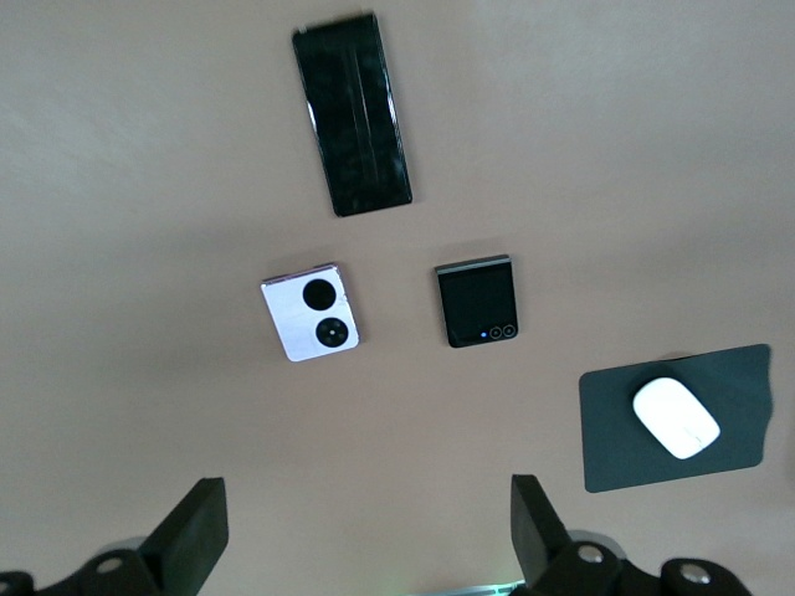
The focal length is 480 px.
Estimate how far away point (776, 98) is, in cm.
41.9
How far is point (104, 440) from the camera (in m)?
0.52
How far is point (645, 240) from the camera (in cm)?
46.0
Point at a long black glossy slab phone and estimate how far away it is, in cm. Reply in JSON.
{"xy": [340, 52], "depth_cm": 39.3}
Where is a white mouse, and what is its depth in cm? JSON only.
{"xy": [668, 410], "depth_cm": 50.6}
